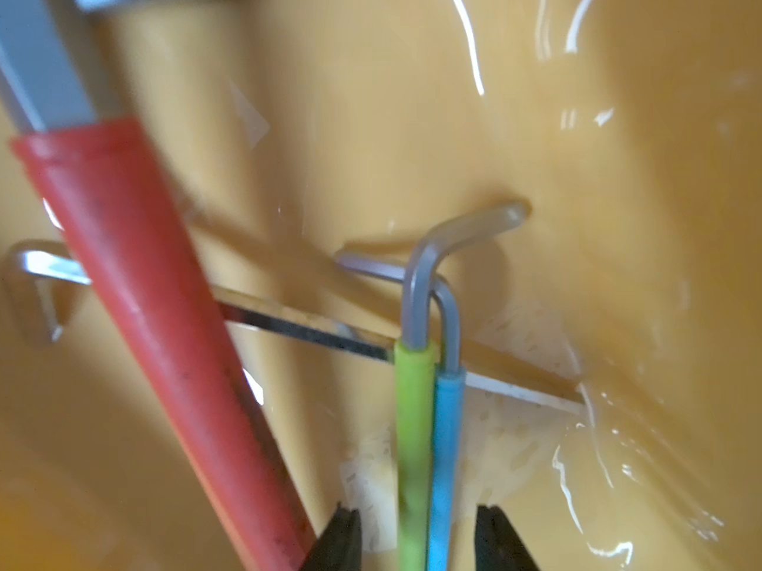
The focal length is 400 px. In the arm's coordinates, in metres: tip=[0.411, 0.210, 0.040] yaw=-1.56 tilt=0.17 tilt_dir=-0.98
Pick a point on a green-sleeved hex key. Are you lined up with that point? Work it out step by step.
Green-sleeved hex key: pixel (413, 470)
Where the gripper would land: (419, 504)
Error right in the image ≈ -0.001 m
Error up in the image ≈ 0.012 m
Image right, in the arm's axes = (cos(yaw), sin(yaw)) = (cos(-1.56), sin(-1.56)) = (0.011, -1.000)
Image up, in the arm's axes = (-sin(yaw), cos(yaw)) = (1.000, 0.011)
Move = error right × image right + error up × image up = -0.001 × (0.011, -1.000) + 0.012 × (1.000, 0.011) = (0.012, 0.001) m
Target = tip + move = (0.411, 0.210) + (0.012, 0.001) = (0.423, 0.211) m
Length of the move = √(0.012² + 0.001²) = 0.012 m
Lined up (within 0.02 m)? 0.012 < 0.02, so yes
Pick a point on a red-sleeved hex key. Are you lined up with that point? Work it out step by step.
Red-sleeved hex key: pixel (156, 332)
Where the gripper would land: (419, 504)
Error right in the image ≈ -0.042 m
Error up in the image ≈ 0.056 m
Image right, in the arm's axes = (cos(yaw), sin(yaw)) = (cos(-1.56), sin(-1.56)) = (0.011, -1.000)
Image up, in the arm's axes = (-sin(yaw), cos(yaw)) = (1.000, 0.011)
Move = error right × image right + error up × image up = -0.042 × (0.011, -1.000) + 0.056 × (1.000, 0.011) = (0.056, 0.043) m
Target = tip + move = (0.411, 0.210) + (0.056, 0.043) = (0.467, 0.253) m
Length of the move = √(0.056² + 0.043²) = 0.071 m
Lined up (within 0.02 m)? 0.071 ≥ 0.02, so no
